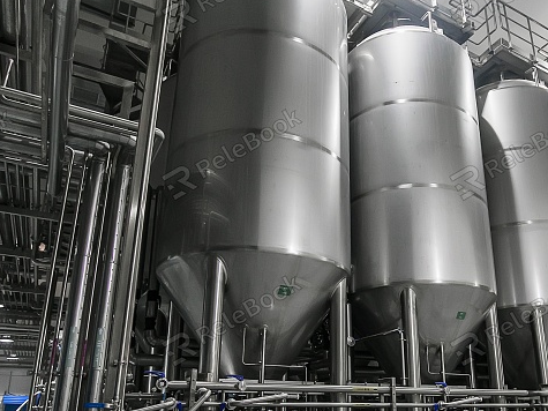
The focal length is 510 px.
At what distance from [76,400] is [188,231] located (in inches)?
60.5

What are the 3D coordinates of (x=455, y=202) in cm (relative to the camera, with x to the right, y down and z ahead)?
(198, -3, 535)

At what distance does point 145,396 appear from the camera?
3.45 meters

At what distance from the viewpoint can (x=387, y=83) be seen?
6054mm

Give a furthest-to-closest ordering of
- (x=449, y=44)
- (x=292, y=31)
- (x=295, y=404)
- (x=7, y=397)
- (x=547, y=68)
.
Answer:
(x=7, y=397), (x=547, y=68), (x=449, y=44), (x=292, y=31), (x=295, y=404)

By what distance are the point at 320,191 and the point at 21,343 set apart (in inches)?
643

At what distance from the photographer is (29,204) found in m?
7.56

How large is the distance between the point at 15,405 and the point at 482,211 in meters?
17.1

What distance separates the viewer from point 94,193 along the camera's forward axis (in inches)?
186

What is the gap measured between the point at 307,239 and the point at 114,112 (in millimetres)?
3824

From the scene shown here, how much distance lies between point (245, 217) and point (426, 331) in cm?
232

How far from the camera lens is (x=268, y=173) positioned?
174 inches

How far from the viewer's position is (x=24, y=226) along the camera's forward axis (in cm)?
840

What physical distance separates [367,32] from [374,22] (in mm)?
213

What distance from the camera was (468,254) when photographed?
5138 mm

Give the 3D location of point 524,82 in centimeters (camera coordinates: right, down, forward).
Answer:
(367, -178, 723)

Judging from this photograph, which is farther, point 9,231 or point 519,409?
point 9,231

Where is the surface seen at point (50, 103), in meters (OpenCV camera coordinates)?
(-1.77, -0.79, 4.48)

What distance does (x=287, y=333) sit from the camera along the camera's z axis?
4483 mm

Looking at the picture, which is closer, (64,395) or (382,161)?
(64,395)

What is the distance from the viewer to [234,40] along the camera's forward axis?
198 inches

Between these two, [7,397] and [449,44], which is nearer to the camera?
[449,44]

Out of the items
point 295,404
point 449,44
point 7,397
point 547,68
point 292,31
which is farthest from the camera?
point 7,397
